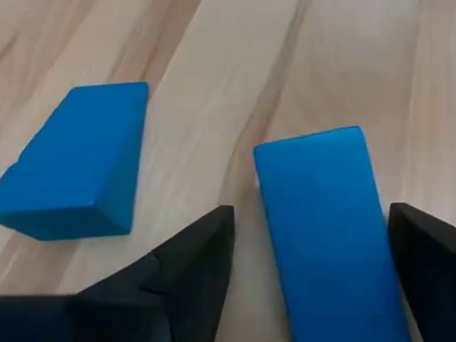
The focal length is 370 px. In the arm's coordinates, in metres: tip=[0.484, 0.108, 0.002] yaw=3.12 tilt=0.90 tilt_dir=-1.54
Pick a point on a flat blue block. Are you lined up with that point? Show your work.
Flat blue block: pixel (329, 236)
Going straight down, the gripper lands at: (312, 220)
Error right in the image ≈ 0.003 m
Error up in the image ≈ -0.009 m
Image right, in the arm's axes = (cos(yaw), sin(yaw)) = (cos(3.12), sin(3.12)) = (-1.000, 0.022)
Image up, in the arm's axes = (-sin(yaw), cos(yaw)) = (-0.022, -1.000)
Move = error right × image right + error up × image up = 0.003 × (-1.000, 0.022) + (-0.009) × (-0.022, -1.000) = (-0.003, 0.009) m
New position = tip + move = (0.484, 0.108) + (-0.003, 0.009) = (0.481, 0.117) m
Distance to move = √((-0.003)² + 0.009²) = 0.009 m
Lined up (within 0.02 m)? 0.009 < 0.02, so yes
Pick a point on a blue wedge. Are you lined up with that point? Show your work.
Blue wedge: pixel (72, 162)
Going straight down, the gripper lands at: (312, 220)
Error right in the image ≈ -0.066 m
Error up in the image ≈ 0.012 m
Image right, in the arm's axes = (cos(yaw), sin(yaw)) = (cos(3.12), sin(3.12)) = (-1.000, 0.022)
Image up, in the arm's axes = (-sin(yaw), cos(yaw)) = (-0.022, -1.000)
Move = error right × image right + error up × image up = -0.066 × (-1.000, 0.022) + 0.012 × (-0.022, -1.000) = (0.066, -0.013) m
New position = tip + move = (0.484, 0.108) + (0.066, -0.013) = (0.550, 0.095) m
Distance to move = √(0.066² + (-0.013)²) = 0.067 m
Lined up (within 0.02 m)? 0.067 ≥ 0.02, so no
